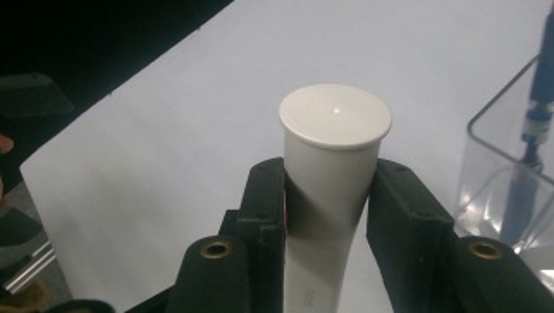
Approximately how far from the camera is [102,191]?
0.35 metres

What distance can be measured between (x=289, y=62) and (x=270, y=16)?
8.4 cm

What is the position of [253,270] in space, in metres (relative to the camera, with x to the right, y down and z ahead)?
(-0.004, 0.022, 0.072)

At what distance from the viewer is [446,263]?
2.76 inches

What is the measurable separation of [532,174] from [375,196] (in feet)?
0.31

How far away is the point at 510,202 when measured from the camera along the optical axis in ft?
0.56

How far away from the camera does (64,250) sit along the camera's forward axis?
329 mm

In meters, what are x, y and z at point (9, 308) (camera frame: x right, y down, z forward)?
(-0.188, 0.107, 0.264)

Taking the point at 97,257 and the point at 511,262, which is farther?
the point at 97,257

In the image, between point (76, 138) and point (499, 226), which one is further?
point (76, 138)

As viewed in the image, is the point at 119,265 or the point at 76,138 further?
the point at 76,138

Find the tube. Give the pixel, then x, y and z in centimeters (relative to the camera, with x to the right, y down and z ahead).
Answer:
(334, 162), at (1.3, 0.1, 8.2)

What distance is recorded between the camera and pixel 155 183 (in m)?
0.34

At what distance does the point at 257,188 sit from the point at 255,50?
337mm

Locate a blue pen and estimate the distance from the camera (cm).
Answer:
[547, 55], 16.5 cm

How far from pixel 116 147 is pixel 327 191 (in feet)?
1.13

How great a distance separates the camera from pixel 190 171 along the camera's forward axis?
33.6cm

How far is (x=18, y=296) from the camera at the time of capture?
29.3 centimetres

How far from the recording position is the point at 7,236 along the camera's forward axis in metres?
0.18
